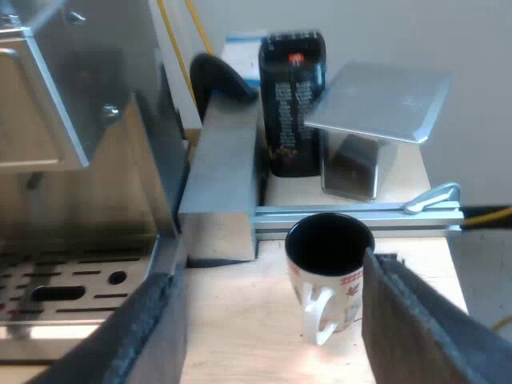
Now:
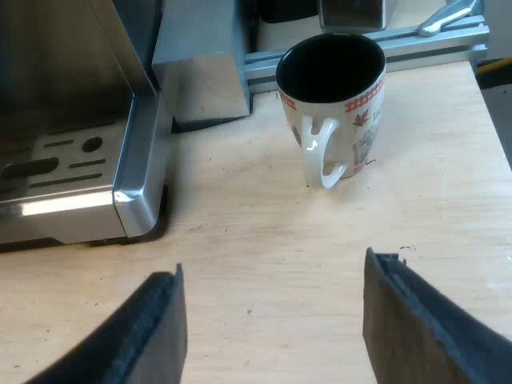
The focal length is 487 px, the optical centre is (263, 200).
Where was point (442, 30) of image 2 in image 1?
[423, 210]
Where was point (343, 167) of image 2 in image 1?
[334, 325]
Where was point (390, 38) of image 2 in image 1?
[380, 210]
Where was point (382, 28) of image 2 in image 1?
[373, 197]
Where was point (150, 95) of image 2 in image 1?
[171, 237]
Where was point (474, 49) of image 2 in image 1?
[449, 228]
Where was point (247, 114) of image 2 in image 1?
[253, 259]
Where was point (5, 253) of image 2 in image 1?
[18, 367]
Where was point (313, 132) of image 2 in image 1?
[312, 298]
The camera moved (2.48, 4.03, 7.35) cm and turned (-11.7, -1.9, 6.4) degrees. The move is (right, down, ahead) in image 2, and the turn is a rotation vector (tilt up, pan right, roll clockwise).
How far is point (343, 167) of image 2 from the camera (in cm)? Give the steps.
In image 1: (334, 325)
Lens distortion: small
Corrected for the turn = (334, 325) rotated by (11.7, 1.9, -6.4) degrees = (356, 214)
Parallax in y = 214 - 167 = 47 px
Pixels from centre = 214 - 200 = 14 px
Depth = (focal length * move down - pixels from centre * move ahead) / parallax = (487 * 4.03 - 14 * 7.35) / 47 = (1962.61 - 102.9) / 47 = 1859.71 / 47 = 39.6 cm
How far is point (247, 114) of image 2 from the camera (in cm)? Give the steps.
In image 1: (253, 259)
Lens distortion: small
Corrected for the turn = (253, 259) rotated by (11.7, 1.9, -6.4) degrees = (270, 159)
Parallax in y = 159 - 114 = 45 px
Pixels from centre = 159 - 200 = -41 px
Depth = (focal length * move down - pixels from centre * move ahead) / parallax = (487 * 4.03 - (-41) * 7.35) / 45 = (1962.61 - (-301.35)) / 45 = 2263.96 / 45 = 50.3 cm
